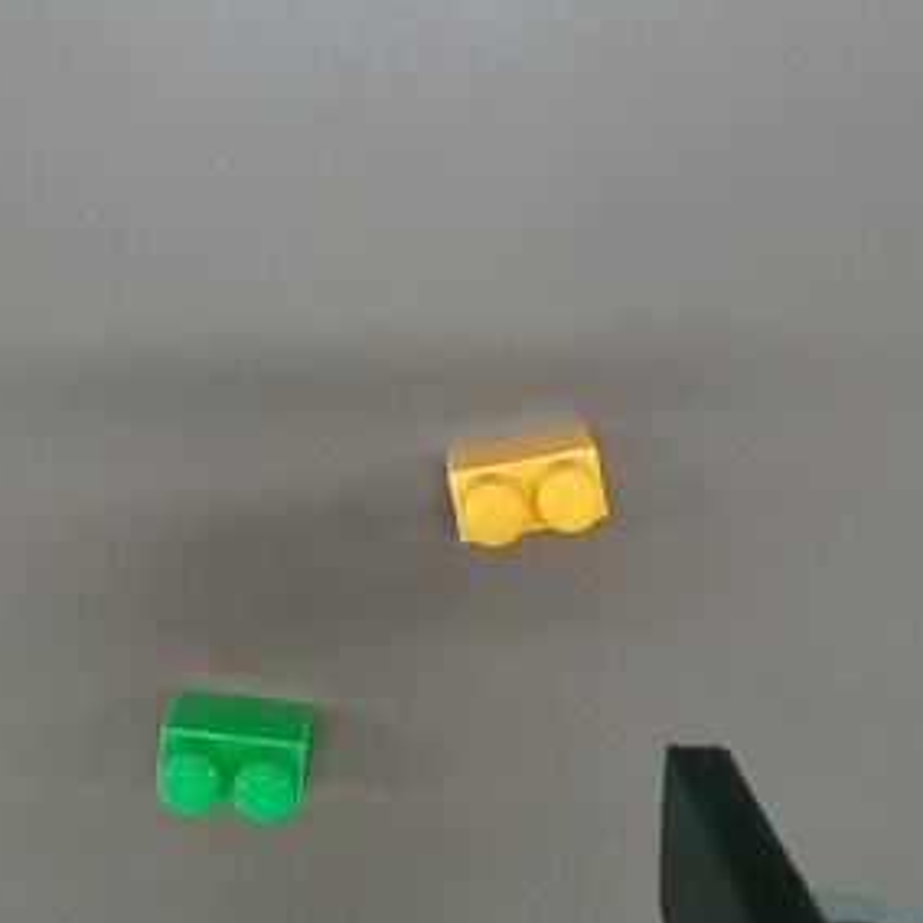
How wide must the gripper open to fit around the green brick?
about 4.3 centimeters
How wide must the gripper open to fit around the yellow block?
about 3.8 centimeters
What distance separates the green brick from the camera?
about 53.9 centimeters
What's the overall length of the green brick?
about 6.1 centimeters
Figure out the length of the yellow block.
about 6.0 centimeters
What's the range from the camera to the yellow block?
about 51.2 centimeters
